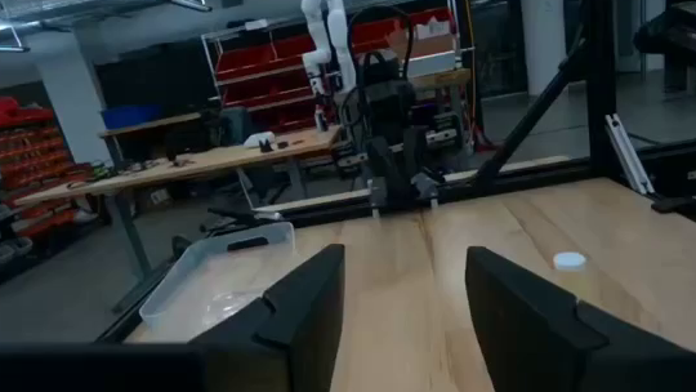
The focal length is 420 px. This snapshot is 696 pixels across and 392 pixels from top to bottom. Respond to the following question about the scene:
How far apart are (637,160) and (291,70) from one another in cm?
350.5

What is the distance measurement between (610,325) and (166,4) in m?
5.72

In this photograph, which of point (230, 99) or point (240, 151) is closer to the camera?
point (240, 151)

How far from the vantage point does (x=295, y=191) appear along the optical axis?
104.07 inches

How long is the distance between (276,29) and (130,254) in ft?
9.22

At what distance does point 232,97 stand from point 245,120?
0.67m

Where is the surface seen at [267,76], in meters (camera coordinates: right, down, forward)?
(-0.741, -1.105, 3.923)

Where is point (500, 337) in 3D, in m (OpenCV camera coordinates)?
(0.031, 0.029, 0.083)

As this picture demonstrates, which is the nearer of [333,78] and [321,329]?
[321,329]

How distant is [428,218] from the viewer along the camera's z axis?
0.69 metres

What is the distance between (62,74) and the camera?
507.1cm

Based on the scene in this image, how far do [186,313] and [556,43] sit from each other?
5.13m

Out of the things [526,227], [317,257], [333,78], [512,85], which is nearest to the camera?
[317,257]

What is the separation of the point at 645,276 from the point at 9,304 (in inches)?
155.13

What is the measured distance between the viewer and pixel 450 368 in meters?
0.36

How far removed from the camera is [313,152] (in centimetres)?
223.1

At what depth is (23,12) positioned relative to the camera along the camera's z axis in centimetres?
491.6

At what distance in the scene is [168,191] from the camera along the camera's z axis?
156.26 inches

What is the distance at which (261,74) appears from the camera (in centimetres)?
380.9

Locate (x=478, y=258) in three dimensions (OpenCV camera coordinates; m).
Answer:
(0.031, 0.015, 0.095)

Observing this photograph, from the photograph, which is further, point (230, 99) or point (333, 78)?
point (230, 99)

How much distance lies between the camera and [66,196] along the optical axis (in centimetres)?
251.5

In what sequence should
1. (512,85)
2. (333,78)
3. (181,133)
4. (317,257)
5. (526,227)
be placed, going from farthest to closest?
(512,85) → (181,133) → (333,78) → (526,227) → (317,257)
